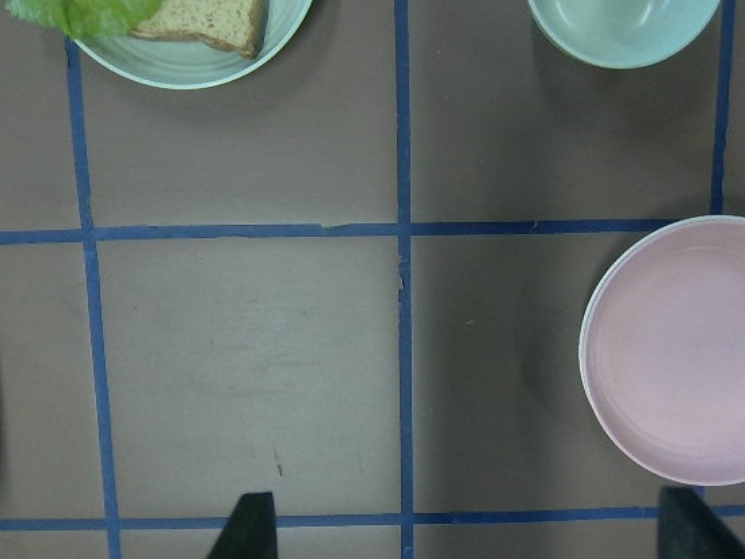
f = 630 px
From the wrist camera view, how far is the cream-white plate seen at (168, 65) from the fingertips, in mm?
408
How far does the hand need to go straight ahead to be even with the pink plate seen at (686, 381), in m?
0.335
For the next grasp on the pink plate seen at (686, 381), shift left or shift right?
right
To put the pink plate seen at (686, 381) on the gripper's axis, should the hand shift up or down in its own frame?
down
